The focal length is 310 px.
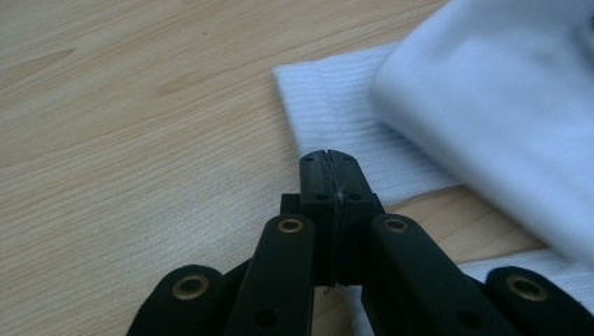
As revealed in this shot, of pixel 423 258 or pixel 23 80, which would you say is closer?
pixel 423 258

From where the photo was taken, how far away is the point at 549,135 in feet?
0.288

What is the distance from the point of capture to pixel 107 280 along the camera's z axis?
111mm

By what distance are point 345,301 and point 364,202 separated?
36mm

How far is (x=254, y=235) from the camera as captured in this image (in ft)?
0.368

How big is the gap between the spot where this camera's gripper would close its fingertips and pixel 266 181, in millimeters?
23

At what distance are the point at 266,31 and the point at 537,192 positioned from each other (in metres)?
0.132

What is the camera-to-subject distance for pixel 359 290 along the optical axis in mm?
92

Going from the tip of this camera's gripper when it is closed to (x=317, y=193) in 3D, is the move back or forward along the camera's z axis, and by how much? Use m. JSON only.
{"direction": "back", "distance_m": 0.033}

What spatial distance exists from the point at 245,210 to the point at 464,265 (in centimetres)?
7.9

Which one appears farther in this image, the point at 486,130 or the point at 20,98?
the point at 20,98

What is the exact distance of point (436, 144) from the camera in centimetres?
10.1

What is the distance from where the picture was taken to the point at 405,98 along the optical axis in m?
0.093

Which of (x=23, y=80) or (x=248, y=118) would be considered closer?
(x=248, y=118)

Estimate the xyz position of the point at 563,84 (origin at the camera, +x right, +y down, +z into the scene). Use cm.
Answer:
(9.8, -3.1, 11.1)

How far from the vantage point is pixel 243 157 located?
12.6 centimetres

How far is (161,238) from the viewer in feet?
0.378

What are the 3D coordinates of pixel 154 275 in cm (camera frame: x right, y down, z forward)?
(-5.2, 3.9, 11.0)

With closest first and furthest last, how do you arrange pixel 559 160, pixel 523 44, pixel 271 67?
pixel 559 160 → pixel 523 44 → pixel 271 67

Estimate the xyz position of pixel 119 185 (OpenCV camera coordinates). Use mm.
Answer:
(-74, 7, 126)

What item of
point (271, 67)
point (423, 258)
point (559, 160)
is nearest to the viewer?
point (423, 258)

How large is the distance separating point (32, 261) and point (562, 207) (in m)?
0.184

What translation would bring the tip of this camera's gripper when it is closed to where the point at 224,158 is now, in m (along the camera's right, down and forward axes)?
(-0.040, -0.011, 0.013)

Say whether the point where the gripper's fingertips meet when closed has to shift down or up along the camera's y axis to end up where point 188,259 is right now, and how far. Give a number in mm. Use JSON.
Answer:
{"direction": "down", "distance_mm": 26}

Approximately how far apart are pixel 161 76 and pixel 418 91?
0.119m

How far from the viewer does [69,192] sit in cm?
12.7

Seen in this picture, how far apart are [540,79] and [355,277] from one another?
0.102 meters
